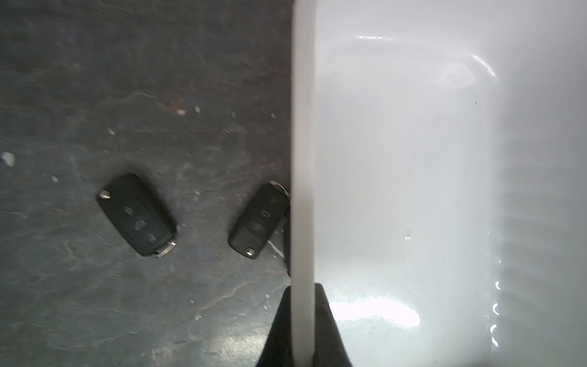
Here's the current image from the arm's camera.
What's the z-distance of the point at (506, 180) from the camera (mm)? approx. 137 millimetres
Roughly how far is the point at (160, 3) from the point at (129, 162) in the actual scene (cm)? approx. 14.6 centimetres
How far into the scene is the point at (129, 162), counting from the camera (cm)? approx. 20.8 centimetres
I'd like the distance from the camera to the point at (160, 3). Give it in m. approx. 0.218 metres
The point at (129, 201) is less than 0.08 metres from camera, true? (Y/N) N
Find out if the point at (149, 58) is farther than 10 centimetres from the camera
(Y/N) Y
